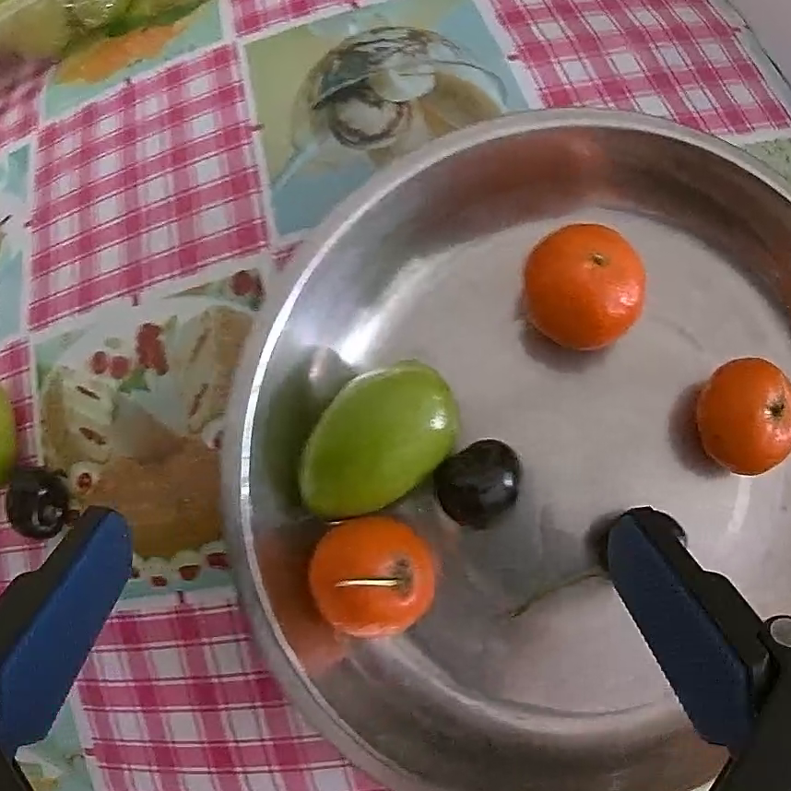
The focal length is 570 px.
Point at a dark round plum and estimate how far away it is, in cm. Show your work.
Pixel: (478, 483)
Opposite edges: (442, 507), (519, 460)
Size in pixels = √((519 − 442)² + (507 − 460)²) = 90 px
Actual size ≈ 2.6 cm
Distance from the camera = focal length × actual size ÷ size in pixels = 570 × 2.6 ÷ 90 = 16.5 cm
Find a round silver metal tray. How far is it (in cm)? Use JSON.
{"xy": [525, 708], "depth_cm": 15.3}
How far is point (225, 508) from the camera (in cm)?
15.9
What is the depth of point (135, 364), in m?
0.212
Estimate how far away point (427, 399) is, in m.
0.158
